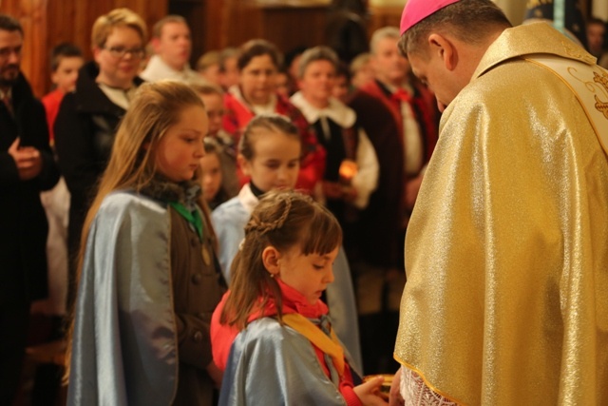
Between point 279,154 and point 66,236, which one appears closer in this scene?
point 279,154

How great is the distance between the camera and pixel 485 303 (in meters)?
3.64

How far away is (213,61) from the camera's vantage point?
12200 millimetres

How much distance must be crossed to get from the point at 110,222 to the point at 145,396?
611 mm

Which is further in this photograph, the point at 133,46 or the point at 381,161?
the point at 381,161

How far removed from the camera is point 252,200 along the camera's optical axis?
242 inches

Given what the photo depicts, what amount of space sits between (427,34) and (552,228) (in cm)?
72

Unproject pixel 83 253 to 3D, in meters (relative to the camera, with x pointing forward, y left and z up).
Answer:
(5.75, 0.81, -0.19)

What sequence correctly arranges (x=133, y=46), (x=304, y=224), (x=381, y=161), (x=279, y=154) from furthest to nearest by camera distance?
(x=381, y=161), (x=133, y=46), (x=279, y=154), (x=304, y=224)

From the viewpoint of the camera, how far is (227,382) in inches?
179

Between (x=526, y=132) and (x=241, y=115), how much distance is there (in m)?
5.62

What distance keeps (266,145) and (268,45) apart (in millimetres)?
3486

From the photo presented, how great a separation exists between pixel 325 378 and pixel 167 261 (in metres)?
1.16

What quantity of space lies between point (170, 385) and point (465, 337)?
1878 millimetres

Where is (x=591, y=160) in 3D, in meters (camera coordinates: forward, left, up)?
(3.70, -0.68, 0.10)

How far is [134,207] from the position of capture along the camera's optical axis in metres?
5.40

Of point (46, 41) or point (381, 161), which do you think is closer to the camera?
point (381, 161)

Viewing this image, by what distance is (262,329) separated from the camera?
4.46 m

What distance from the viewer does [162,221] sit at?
17.8 feet

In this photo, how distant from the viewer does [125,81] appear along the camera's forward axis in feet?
25.7

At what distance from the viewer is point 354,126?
33.5 feet

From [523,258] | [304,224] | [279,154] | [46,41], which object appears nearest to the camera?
[523,258]

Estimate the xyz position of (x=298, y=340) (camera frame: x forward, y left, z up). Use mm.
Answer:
(4451, 15, -392)
